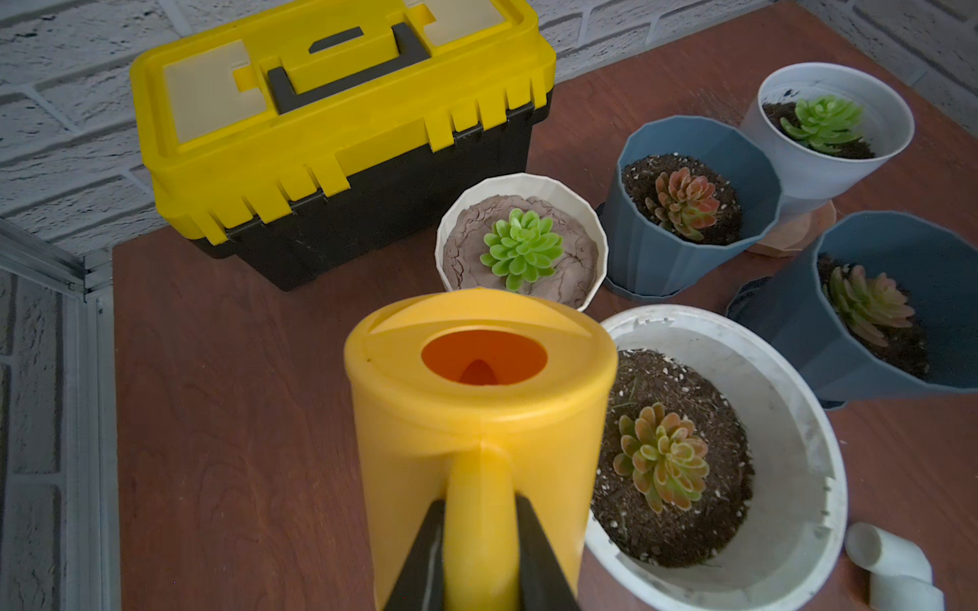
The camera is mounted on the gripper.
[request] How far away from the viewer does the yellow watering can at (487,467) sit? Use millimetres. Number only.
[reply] 68
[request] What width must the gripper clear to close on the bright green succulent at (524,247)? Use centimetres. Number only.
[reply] 6
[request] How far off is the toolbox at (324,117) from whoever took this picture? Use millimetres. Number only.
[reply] 271
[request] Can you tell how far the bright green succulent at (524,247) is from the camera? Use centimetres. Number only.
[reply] 28
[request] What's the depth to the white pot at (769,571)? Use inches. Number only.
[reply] 7
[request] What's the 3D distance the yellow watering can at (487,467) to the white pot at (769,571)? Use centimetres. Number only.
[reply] 22
